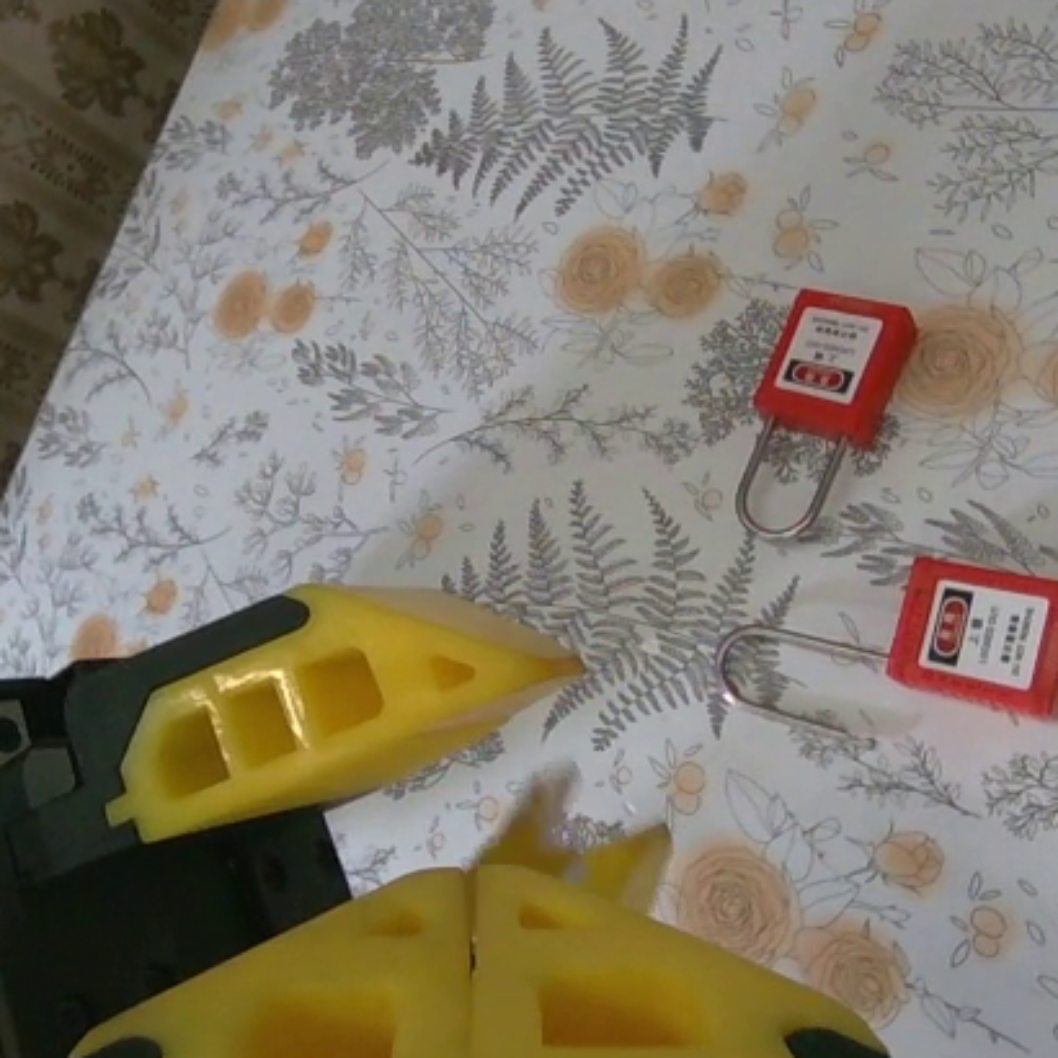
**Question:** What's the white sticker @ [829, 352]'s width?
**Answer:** 0.026 m

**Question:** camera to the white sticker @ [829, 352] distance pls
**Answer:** 0.337 m

